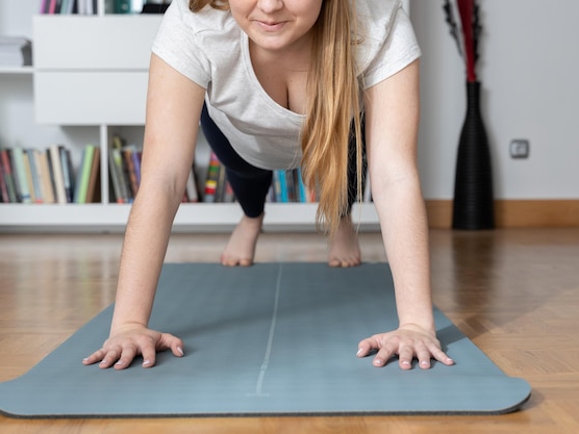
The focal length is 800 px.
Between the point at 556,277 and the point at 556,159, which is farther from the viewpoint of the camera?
the point at 556,159

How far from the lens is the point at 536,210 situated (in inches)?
143

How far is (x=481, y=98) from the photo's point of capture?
11.9 feet

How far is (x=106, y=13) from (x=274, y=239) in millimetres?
1179

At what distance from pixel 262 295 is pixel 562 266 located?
1.00m

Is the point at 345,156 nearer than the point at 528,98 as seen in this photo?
Yes

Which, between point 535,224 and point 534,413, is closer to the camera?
point 534,413

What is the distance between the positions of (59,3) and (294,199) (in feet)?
4.12

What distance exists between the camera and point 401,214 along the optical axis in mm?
1195

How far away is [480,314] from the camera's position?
1553 millimetres

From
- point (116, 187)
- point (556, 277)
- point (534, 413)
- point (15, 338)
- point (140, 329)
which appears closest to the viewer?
point (534, 413)

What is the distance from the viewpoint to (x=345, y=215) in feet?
6.74

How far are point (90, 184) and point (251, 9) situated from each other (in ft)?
7.92

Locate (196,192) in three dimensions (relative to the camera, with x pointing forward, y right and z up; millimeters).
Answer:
(3404, -395, 106)

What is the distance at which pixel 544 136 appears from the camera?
144 inches

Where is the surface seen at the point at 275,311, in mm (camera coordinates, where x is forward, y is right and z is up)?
(1502, -26, -177)

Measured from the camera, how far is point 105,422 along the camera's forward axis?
88 centimetres

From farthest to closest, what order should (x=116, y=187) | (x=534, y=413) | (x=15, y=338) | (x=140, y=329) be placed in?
(x=116, y=187), (x=15, y=338), (x=140, y=329), (x=534, y=413)

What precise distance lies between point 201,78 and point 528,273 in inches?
49.0

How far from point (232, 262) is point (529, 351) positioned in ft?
3.54

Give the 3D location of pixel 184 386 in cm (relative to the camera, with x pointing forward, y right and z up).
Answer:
(98, -13, -21)

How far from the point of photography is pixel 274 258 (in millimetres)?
2466

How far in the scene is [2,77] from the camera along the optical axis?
359 cm
